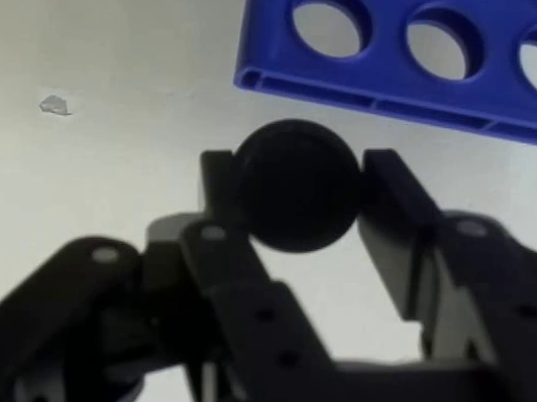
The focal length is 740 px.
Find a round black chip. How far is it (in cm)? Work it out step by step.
Position in the image: (297, 187)
Edge pixels: (293, 119), (303, 252)
Apparent size = √((303 - 293)² + (252 - 119)²) = 133 px
True size ≈ 3.1 cm
Distance from the camera = focal length · true size / apparent size = 740 · 3.1 / 133 = 17.2 cm
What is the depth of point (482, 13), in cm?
22.3
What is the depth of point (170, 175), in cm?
33.5
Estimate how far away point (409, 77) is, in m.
0.21
